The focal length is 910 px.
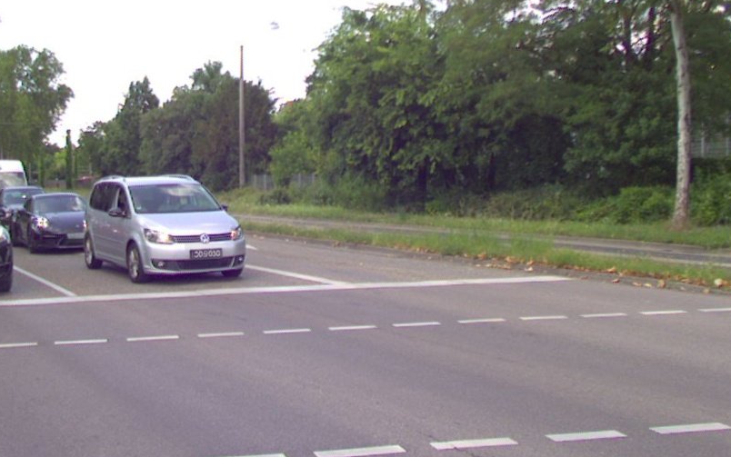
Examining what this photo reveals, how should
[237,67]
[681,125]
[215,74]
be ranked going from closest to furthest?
[681,125]
[237,67]
[215,74]

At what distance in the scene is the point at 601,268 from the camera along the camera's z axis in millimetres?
13990

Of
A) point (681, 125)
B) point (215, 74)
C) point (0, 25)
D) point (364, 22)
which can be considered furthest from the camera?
point (215, 74)

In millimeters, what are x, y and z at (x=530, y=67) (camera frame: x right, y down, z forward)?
(6013, -5867, 35161)

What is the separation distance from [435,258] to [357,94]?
18.9m

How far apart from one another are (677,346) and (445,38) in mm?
27990

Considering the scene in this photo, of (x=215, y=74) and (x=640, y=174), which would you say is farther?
(x=215, y=74)

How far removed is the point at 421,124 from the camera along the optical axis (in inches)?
1410

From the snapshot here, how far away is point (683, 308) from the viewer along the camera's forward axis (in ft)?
35.5

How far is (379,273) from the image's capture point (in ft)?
49.6

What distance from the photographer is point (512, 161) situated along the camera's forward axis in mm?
36369

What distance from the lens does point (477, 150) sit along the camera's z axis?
1589 inches

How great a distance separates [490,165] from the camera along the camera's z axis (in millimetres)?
40761

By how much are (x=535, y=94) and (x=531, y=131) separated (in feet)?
15.3

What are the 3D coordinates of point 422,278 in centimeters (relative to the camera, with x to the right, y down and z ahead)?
(82, 73, 1425)

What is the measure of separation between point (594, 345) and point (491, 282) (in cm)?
491

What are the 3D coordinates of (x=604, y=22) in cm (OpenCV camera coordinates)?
(729, -629, 2975)

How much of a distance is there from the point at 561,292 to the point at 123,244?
21.1 feet

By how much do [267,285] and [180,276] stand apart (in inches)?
50.9

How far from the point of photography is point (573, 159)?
104 feet

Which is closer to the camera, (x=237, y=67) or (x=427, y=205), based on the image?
(x=427, y=205)

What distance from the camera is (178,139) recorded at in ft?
248

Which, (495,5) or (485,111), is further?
(485,111)
